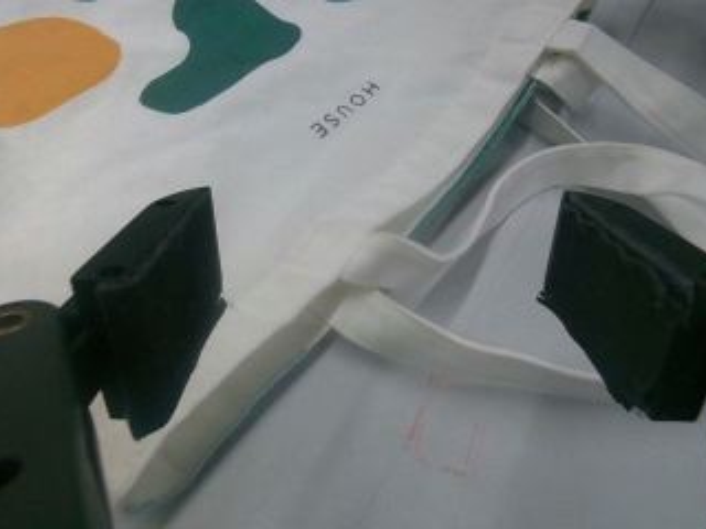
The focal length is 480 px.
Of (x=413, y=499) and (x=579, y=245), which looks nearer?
(x=579, y=245)

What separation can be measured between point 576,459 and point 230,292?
0.152 meters

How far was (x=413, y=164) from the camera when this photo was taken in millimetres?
235

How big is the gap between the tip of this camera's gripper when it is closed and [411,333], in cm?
8.2

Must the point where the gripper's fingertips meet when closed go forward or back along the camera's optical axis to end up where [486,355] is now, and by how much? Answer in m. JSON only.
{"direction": "forward", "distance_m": 0.068}

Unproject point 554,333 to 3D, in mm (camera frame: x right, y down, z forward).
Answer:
(87, 30, 207)

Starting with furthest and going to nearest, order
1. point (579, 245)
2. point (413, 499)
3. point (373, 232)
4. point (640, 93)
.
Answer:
point (640, 93) > point (373, 232) > point (413, 499) > point (579, 245)

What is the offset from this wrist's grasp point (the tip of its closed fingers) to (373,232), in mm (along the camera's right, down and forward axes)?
(4, -9, 96)

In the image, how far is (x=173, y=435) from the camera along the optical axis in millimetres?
158

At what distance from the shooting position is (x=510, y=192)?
237mm

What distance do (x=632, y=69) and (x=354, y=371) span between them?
206 mm

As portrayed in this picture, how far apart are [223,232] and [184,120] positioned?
0.078 meters

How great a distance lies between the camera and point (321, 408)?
7.43 inches

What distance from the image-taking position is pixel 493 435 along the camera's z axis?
0.185m

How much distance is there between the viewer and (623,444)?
184 millimetres

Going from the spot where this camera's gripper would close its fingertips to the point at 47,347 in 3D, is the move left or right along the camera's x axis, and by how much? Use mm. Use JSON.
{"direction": "left", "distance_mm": 47}

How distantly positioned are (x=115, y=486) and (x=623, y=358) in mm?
151

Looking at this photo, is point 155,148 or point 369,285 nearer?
point 369,285

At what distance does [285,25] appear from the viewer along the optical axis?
0.301 meters

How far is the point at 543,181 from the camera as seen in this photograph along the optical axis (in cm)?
24.4

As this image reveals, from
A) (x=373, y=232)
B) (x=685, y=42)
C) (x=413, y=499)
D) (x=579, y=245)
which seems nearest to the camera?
(x=579, y=245)

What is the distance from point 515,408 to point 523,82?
6.45 inches

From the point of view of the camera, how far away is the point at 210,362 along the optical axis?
0.559 ft

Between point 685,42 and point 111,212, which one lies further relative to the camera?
point 685,42

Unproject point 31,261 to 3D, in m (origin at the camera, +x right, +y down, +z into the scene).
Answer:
(-0.140, -0.001, 0.208)

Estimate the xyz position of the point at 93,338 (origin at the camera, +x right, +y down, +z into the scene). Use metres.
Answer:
(-0.041, 0.012, 0.075)

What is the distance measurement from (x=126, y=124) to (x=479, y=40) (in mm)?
201
